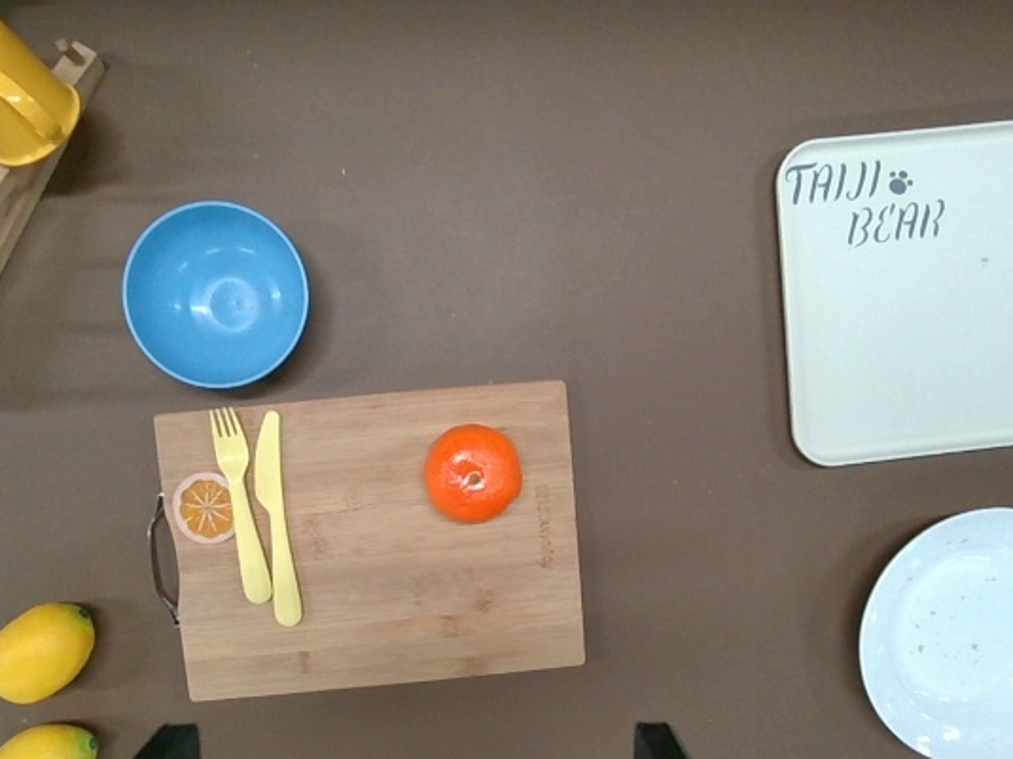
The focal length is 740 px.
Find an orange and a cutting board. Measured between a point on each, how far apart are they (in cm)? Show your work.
Orange: at (474, 474), depth ≈ 53.7 cm
Cutting board: at (415, 595), depth ≈ 60.1 cm
Gap across the image ≈ 11.1 cm
Depth gap = 60.1 − 53.7 = 6.4 cm
Total distance = √(gap across the image² + depth gap²) = √(11.1² + 6.4²) = 12.8 cm
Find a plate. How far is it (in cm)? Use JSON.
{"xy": [962, 629], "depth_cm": 63.0}
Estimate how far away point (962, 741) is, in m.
0.629
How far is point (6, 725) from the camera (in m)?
0.610
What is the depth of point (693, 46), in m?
0.585
